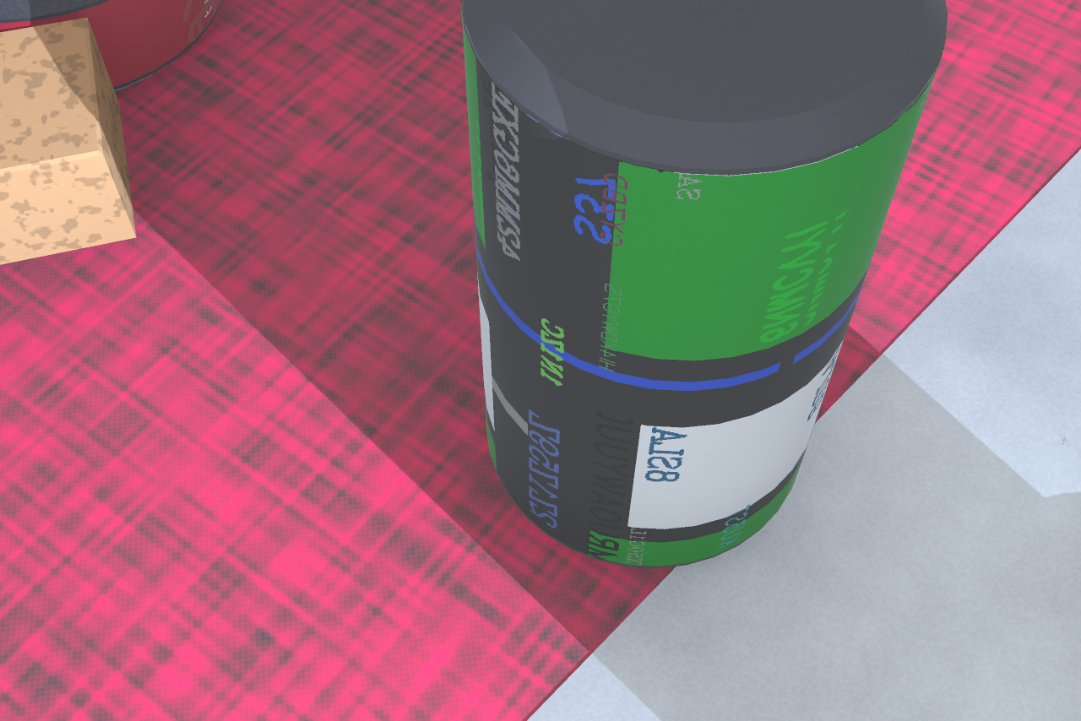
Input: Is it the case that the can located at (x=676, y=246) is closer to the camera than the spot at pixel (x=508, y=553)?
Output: Yes
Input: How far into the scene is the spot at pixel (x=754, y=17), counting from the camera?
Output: Approximately 16.8 centimeters
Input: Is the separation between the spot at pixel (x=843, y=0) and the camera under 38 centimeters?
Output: Yes
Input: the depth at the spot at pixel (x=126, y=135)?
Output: Approximately 32.3 centimeters
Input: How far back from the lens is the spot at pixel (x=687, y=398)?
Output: Approximately 20.1 centimeters
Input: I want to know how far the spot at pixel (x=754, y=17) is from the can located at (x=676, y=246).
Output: Approximately 3.1 centimeters
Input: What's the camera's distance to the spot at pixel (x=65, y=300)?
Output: Approximately 29.4 centimeters
